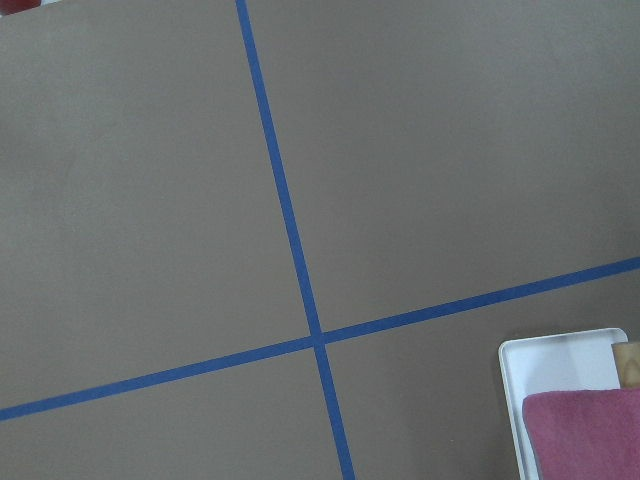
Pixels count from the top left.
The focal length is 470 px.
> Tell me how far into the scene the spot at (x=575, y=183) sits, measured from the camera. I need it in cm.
41.7 cm
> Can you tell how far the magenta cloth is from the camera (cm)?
28.6 cm
